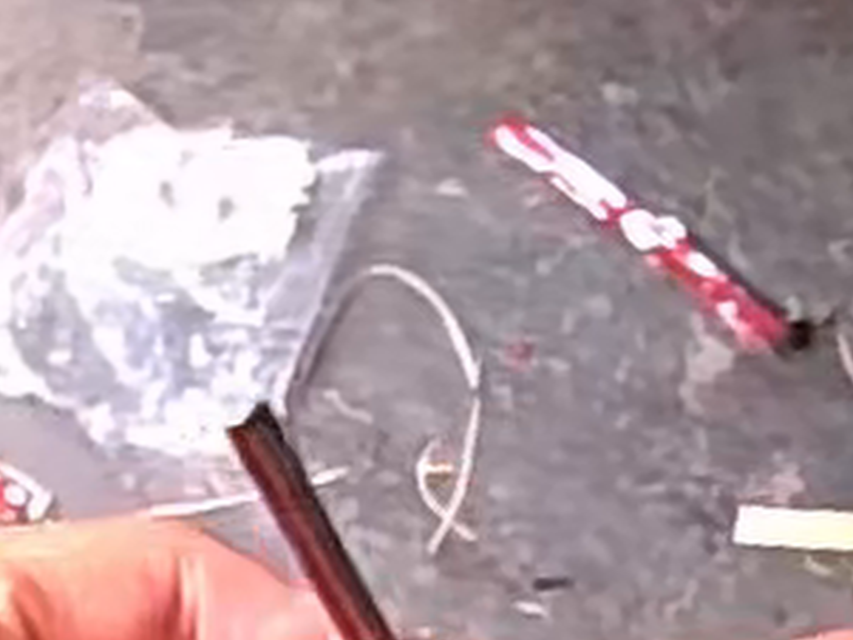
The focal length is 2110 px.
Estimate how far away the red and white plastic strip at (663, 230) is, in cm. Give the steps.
Edge pixels: (504, 118), (792, 351)
Real span: about 13.2 cm
Apparent span = sqrt((792 - 504)^2 + (351 - 118)^2) = 370 px
Depth = focal length * real span / apparent span = 2110 * 13.2 / 370 = 75.3 cm
